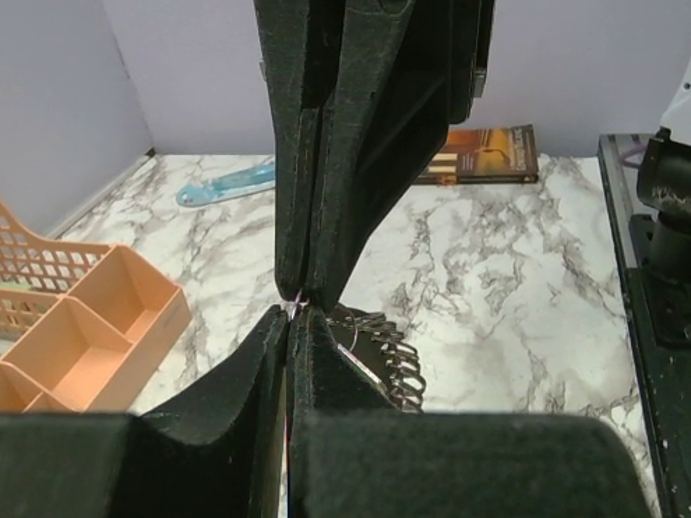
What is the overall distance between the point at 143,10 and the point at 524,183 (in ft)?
2.084

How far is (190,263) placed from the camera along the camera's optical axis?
0.657m

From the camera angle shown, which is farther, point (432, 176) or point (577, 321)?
point (432, 176)

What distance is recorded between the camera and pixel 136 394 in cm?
48.8

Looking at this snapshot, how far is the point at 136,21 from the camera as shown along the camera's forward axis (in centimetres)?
85.2

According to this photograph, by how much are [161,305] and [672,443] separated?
0.469 m

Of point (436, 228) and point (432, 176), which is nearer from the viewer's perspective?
point (436, 228)

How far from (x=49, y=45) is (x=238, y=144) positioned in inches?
12.65

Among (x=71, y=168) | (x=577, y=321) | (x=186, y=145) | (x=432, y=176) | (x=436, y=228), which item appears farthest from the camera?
(x=186, y=145)

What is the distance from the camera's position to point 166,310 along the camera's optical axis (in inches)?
20.66

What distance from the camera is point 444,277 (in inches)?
22.79

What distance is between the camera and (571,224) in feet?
2.066

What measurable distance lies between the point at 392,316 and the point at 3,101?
581mm

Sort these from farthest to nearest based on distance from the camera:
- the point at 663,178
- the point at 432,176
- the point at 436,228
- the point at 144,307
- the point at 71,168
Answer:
the point at 71,168 > the point at 432,176 > the point at 436,228 > the point at 144,307 > the point at 663,178

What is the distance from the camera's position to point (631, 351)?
1.550ft

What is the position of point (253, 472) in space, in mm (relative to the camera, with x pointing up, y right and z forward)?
(-24, -10, 61)

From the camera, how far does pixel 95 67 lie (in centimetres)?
84.3

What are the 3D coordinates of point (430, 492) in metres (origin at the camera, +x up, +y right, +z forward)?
(-0.013, 0.005, 0.031)

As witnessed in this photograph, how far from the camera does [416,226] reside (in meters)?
0.662

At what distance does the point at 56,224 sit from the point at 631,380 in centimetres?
75.5

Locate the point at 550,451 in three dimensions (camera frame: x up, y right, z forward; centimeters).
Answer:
(-1.1, 1.2, 3.3)

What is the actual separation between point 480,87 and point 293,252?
0.086 m
